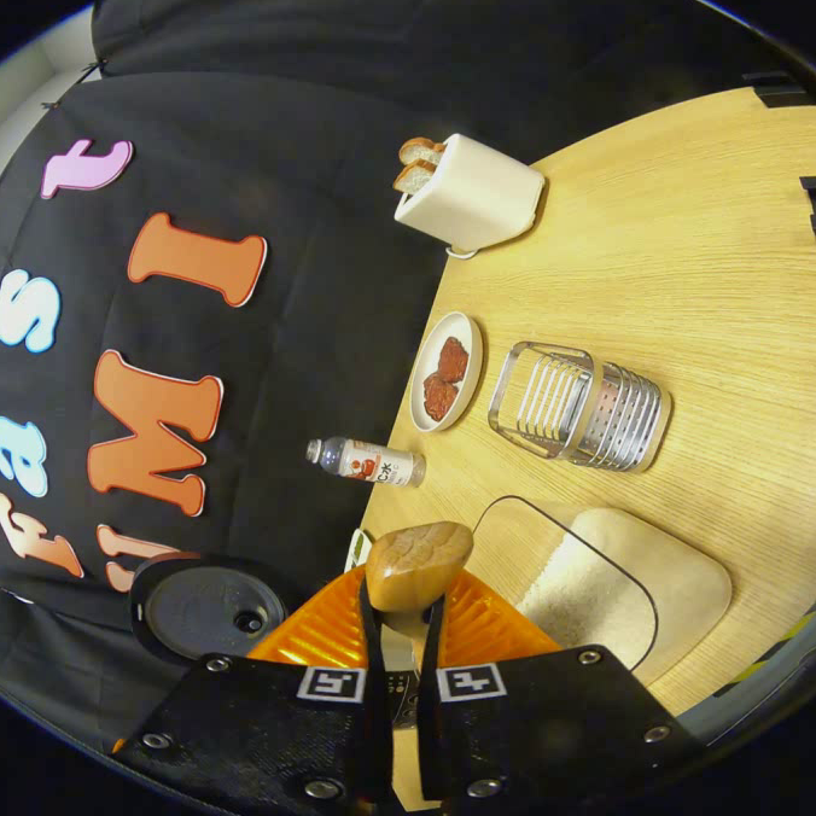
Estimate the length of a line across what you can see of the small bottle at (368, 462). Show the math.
Physical size ≈ 18.6 cm
Opposite edges: (307, 450), (422, 474)
Size in pixels = √((422 − 307)² + (474 − 450)²) = 117 px
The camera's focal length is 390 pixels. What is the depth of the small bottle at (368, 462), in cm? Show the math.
Distance = focal length × physical size ÷ size in pixels = 390 × 18.6 ÷ 117 = 62.0 cm
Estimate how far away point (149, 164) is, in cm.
58.4
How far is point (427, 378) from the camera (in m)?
0.67
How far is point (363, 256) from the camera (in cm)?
76.5
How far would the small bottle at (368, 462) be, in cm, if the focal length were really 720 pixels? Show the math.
Distance = focal length × physical size ÷ size in pixels = 720 × 18.6 ÷ 117 = 114.5 cm
